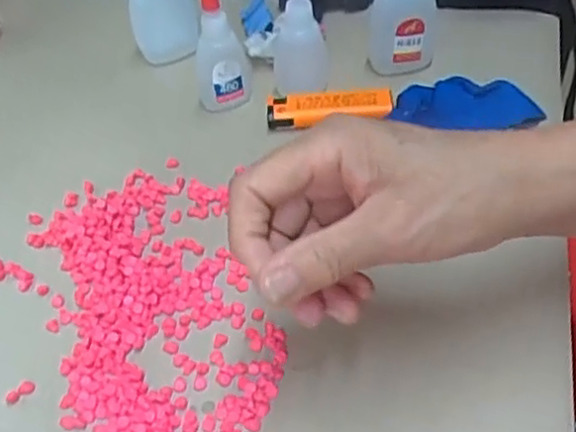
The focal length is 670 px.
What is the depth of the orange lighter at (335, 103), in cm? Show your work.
Opposite edges: (267, 114), (393, 102)
Actual span ≈ 8.1 cm
Span in the image = sqrt((393 - 267)^2 + (114 - 102)^2) = 127 px
Distance = focal length * actual span / span in the image = 670 * 8.1 / 127 = 42.7 cm
